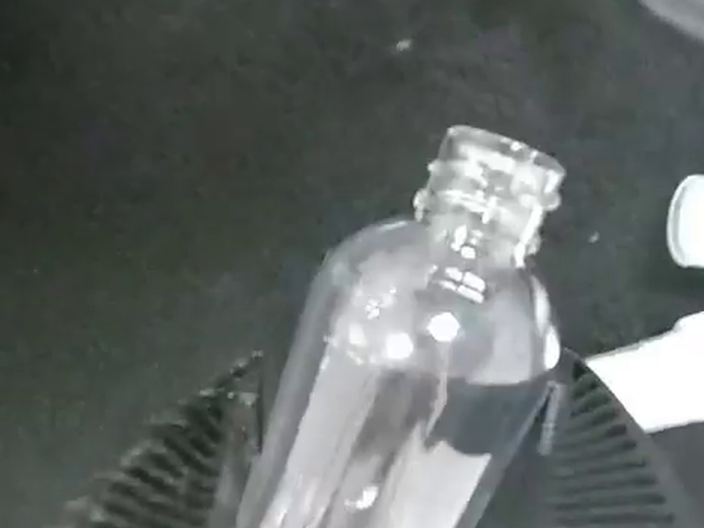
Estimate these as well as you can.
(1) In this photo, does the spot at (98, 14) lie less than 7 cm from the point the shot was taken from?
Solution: No
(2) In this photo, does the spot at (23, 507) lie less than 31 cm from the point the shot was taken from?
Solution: Yes
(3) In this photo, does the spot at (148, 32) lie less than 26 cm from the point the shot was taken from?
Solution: Yes
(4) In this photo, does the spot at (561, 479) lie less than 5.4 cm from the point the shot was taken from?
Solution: No
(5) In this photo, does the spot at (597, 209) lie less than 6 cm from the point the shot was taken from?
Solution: No
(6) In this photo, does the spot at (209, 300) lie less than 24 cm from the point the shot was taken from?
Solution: Yes
